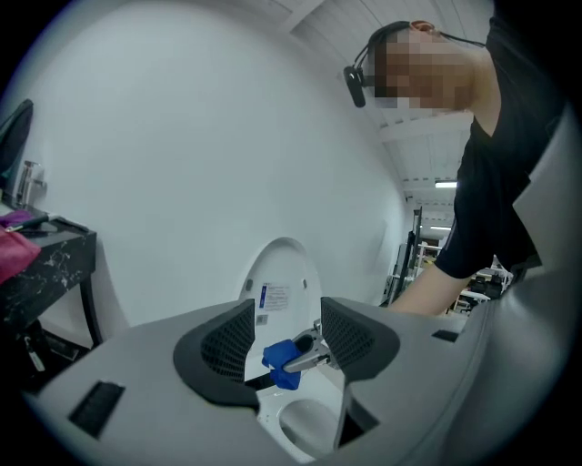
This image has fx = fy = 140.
Can you see the cloth? Yes or no? Yes.
